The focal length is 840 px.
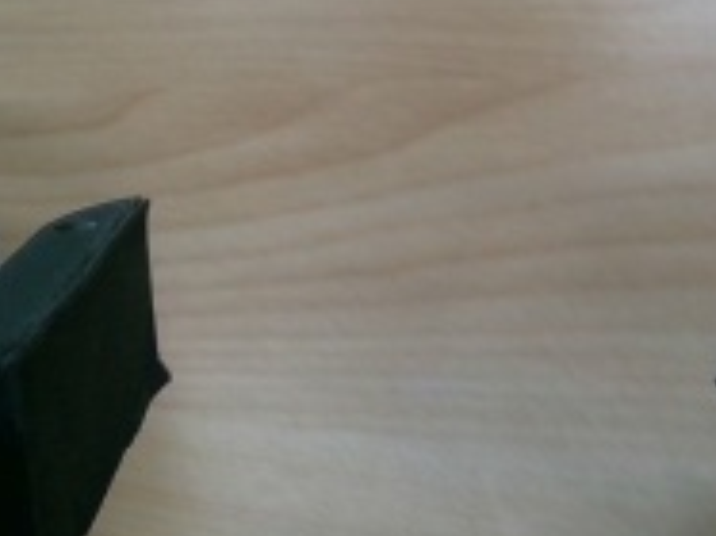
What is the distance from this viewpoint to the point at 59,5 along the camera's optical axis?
255 mm

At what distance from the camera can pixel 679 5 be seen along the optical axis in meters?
0.19

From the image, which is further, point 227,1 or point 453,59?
point 227,1

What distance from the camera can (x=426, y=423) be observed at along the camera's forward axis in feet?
0.49

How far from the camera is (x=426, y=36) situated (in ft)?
0.67

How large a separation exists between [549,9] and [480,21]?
1.7cm

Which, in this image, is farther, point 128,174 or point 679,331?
point 128,174

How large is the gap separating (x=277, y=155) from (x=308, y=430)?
69 mm

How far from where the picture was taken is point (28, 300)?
7.5 cm

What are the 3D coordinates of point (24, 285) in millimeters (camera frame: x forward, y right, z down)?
(78, -31, 1)

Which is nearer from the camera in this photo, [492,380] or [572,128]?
[492,380]

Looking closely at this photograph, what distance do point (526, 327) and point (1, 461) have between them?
4.13 inches

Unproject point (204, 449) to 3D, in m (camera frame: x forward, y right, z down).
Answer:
(0.159, -0.028, 0.034)

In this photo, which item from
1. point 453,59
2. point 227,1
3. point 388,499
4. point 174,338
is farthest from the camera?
point 227,1

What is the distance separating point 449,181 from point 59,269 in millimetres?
110

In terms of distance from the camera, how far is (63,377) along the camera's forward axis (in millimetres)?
75

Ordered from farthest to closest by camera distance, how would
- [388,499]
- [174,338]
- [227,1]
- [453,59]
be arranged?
[227,1] → [453,59] → [174,338] → [388,499]

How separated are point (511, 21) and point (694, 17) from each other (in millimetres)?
42

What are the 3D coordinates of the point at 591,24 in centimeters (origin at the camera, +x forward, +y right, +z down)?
(19.2, 5.5, -5.8)

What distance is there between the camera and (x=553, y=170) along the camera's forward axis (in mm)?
172

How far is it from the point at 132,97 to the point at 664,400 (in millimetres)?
153

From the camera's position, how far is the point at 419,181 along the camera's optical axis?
0.18 meters

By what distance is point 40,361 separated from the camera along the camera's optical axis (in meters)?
0.07
